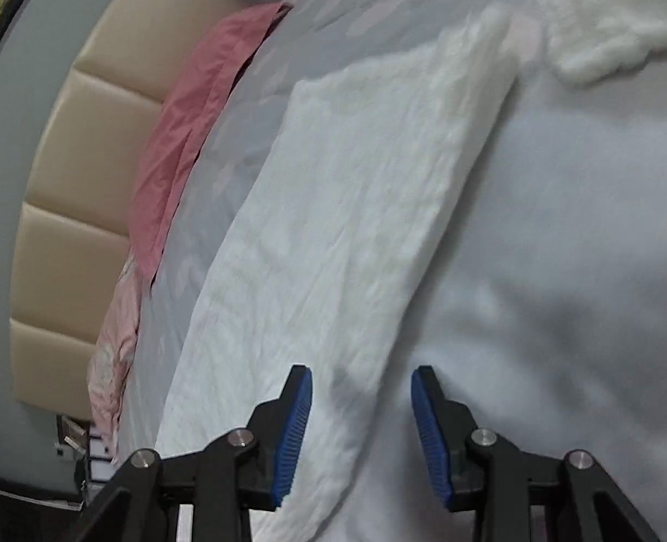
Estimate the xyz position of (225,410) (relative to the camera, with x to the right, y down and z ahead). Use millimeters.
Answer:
(-86, 107, 234)

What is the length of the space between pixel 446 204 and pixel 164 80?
113.9 cm

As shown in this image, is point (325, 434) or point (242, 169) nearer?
point (325, 434)

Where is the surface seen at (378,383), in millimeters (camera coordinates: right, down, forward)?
(18, 46, 131)

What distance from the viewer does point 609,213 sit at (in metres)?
0.077

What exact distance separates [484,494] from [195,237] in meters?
0.473

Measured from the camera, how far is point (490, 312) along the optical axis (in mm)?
104

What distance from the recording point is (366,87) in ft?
0.687

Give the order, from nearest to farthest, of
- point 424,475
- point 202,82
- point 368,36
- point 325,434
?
point 424,475 < point 325,434 < point 368,36 < point 202,82

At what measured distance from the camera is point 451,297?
4.68 inches

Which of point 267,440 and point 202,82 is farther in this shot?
point 202,82

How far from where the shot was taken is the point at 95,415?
35.77 inches

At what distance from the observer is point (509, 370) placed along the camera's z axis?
0.093 m

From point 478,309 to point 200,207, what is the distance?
0.470 m

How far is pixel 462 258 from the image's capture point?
4.70 inches

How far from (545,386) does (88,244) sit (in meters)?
1.284

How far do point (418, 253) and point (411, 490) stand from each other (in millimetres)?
95

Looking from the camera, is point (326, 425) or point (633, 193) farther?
point (326, 425)

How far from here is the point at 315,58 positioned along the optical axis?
12.48 inches

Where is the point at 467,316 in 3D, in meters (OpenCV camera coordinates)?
(0.048, 0.016, 0.111)

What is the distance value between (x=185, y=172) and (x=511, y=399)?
2.513 feet

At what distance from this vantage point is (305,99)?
0.918ft

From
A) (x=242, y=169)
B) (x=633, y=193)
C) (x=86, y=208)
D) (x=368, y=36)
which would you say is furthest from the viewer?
(x=86, y=208)
